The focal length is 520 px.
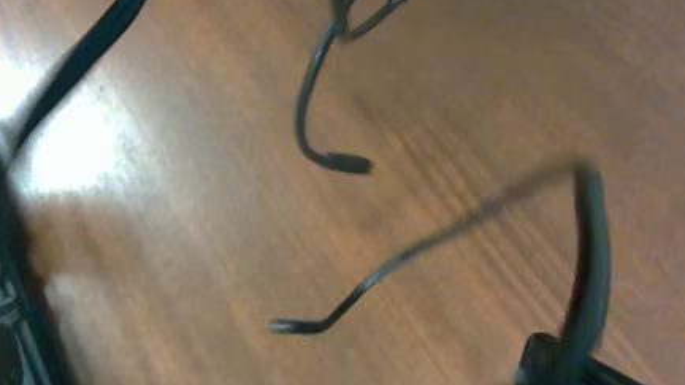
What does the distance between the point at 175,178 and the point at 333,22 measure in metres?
0.191

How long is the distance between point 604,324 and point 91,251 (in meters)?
0.389

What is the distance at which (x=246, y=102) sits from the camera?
436 mm

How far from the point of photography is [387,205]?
0.390 metres

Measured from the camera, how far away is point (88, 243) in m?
0.428

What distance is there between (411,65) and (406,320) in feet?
0.644

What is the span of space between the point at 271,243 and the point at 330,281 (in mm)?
54

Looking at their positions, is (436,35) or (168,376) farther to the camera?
(436,35)

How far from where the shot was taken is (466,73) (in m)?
0.407

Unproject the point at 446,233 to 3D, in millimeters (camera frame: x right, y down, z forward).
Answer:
(72, 29, 378)

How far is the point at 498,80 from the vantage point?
0.401 meters

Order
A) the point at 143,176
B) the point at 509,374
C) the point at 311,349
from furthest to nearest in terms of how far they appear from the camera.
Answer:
1. the point at 143,176
2. the point at 311,349
3. the point at 509,374

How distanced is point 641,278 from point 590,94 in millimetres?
129

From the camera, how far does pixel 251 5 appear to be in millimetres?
463

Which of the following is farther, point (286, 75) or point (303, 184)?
point (286, 75)

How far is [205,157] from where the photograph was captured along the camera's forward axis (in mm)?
429

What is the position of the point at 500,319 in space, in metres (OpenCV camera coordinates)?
(0.102, 0.083, 0.357)

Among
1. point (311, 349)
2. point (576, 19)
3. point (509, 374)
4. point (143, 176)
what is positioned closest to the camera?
point (509, 374)

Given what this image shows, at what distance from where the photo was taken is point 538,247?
36.5 centimetres

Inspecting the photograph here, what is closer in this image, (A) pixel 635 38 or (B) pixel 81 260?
(A) pixel 635 38

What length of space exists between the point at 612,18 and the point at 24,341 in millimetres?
519

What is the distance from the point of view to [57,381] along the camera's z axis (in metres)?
0.390

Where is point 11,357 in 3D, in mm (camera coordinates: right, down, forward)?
(-60, 30, 87)
